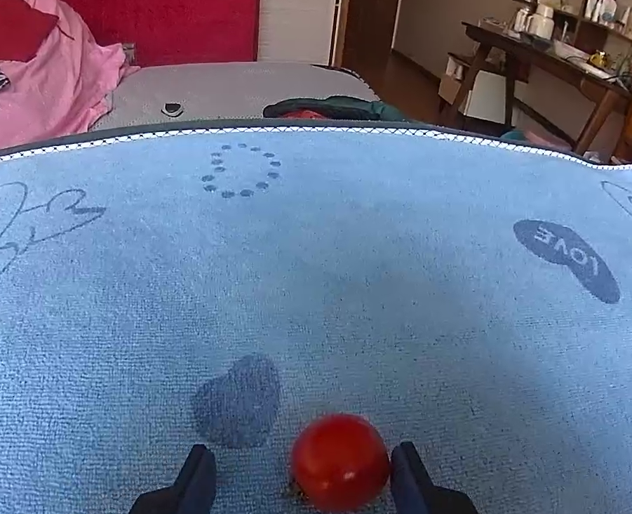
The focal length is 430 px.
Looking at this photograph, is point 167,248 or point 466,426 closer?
point 466,426

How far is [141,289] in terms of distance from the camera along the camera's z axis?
6.72 inches

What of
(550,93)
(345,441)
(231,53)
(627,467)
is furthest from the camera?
(231,53)

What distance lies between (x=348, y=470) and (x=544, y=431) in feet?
0.30

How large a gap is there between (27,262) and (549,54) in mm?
2045

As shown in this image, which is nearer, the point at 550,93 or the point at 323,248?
the point at 323,248

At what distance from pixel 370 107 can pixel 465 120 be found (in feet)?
7.04

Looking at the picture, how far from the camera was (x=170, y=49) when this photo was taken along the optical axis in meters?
2.48

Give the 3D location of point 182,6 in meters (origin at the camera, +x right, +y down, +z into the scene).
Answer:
(-0.812, -1.651, 2.352)

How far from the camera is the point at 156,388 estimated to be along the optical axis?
13.6cm

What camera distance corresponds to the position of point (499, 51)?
7.823 ft

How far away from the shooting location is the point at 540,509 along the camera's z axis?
117 millimetres

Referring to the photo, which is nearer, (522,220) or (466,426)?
(466,426)

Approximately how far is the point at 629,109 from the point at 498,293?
5.882 feet

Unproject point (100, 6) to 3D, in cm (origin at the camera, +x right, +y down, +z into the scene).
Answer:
(-132.8, -169.9, 220.4)

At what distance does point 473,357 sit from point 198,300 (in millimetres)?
116

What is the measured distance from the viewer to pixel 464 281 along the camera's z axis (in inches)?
8.04

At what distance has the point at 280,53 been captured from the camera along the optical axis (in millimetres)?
2929

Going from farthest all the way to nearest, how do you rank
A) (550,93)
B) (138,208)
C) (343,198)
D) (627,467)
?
(550,93), (343,198), (138,208), (627,467)

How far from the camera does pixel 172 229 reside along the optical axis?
20.7cm

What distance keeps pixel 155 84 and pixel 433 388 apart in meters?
1.80

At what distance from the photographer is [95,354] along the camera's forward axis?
0.14 metres

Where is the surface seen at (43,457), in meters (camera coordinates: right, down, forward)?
(-0.089, 0.061, 0.108)
